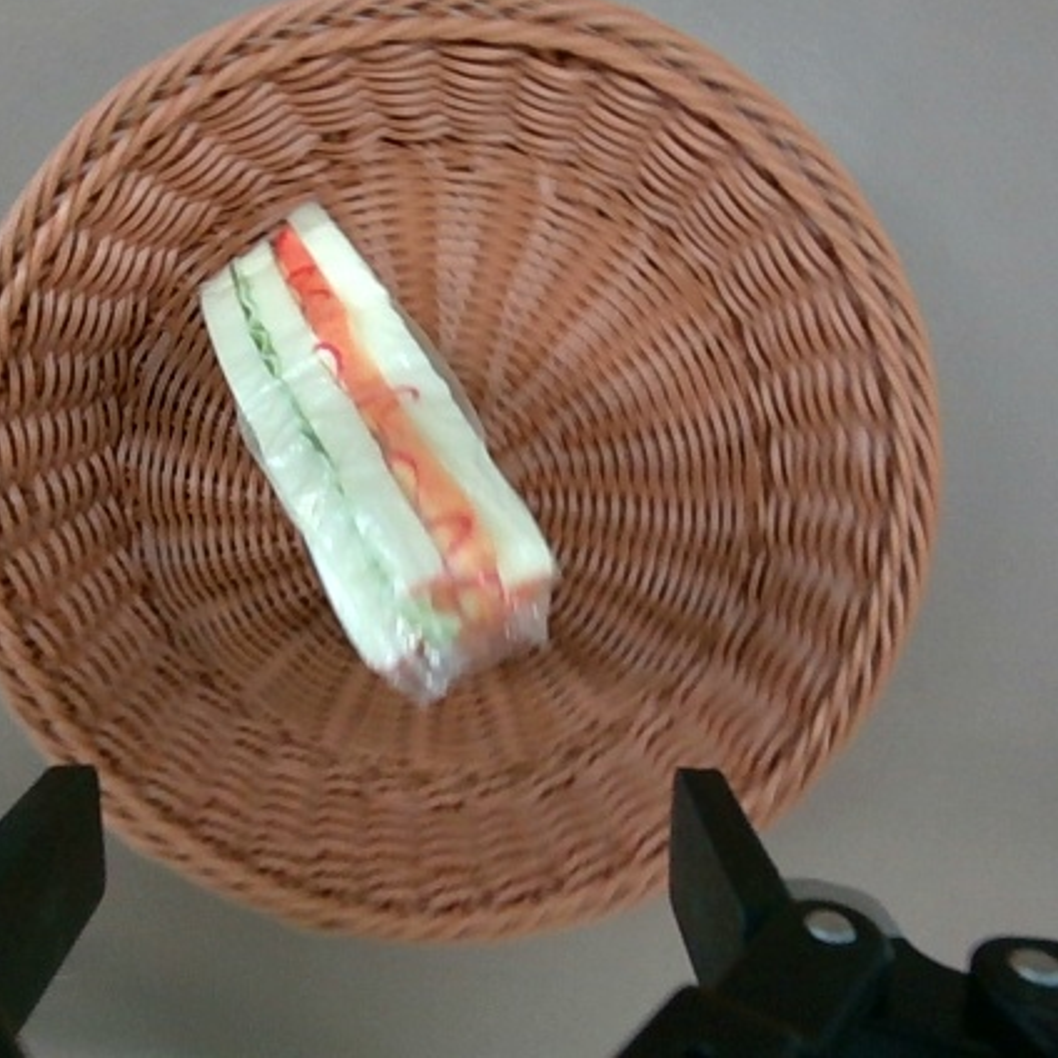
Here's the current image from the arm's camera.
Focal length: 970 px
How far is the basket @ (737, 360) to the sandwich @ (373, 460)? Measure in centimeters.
The vector from the basket @ (737, 360) to the sandwich @ (373, 460) has a length of 14.4 cm.
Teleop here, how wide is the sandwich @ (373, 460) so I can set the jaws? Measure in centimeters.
The real-world width of the sandwich @ (373, 460) is close to 5.2 cm.
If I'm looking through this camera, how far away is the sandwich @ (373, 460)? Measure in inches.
Seen from the camera, the sandwich @ (373, 460) lies at a depth of 9.2 in.
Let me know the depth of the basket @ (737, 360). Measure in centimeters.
Relative to the camera, the basket @ (737, 360) sits at a depth of 31.8 cm.
